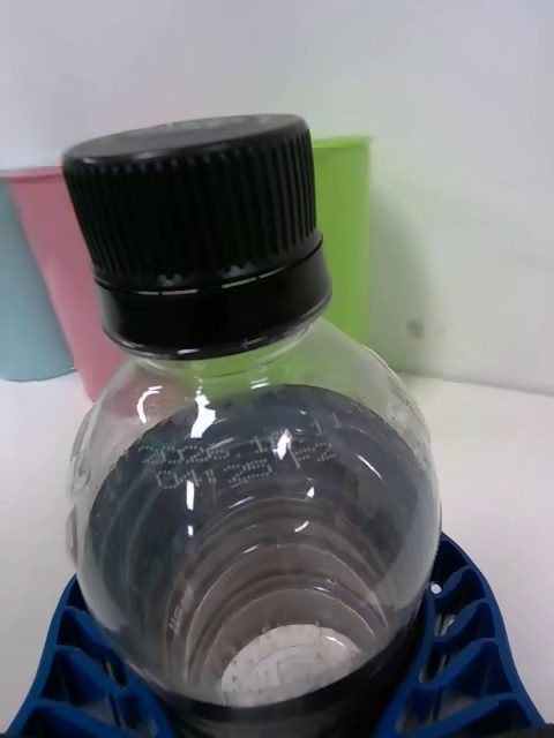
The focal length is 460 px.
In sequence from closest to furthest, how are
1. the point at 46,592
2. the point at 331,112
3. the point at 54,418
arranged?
the point at 46,592 < the point at 331,112 < the point at 54,418

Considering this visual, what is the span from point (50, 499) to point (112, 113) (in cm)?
40.2

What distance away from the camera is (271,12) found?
1.196ft

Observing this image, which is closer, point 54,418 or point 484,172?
point 484,172

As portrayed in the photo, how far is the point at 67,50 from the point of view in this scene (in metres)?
0.474

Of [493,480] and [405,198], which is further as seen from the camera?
[405,198]

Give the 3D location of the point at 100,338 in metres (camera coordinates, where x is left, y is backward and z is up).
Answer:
(0.154, -0.407, 0.031)

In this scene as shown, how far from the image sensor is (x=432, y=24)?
320mm

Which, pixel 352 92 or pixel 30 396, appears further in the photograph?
pixel 30 396

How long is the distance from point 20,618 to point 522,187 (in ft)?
1.457

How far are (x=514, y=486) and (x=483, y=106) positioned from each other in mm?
274

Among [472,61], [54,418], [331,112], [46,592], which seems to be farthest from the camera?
[54,418]

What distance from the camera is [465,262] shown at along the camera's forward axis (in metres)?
0.383

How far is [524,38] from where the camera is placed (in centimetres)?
30.1

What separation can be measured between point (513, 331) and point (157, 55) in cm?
41.8

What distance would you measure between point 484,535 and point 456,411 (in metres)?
0.139

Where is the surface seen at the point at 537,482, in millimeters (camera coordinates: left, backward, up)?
(-182, -309, -76)

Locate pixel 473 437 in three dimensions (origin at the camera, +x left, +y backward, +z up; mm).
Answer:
(-160, -358, -52)

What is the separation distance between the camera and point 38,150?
56.2 centimetres

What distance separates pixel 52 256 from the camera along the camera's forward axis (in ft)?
1.229

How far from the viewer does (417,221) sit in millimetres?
387

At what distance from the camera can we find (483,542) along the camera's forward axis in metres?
0.270

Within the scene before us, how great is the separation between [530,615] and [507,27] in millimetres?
366
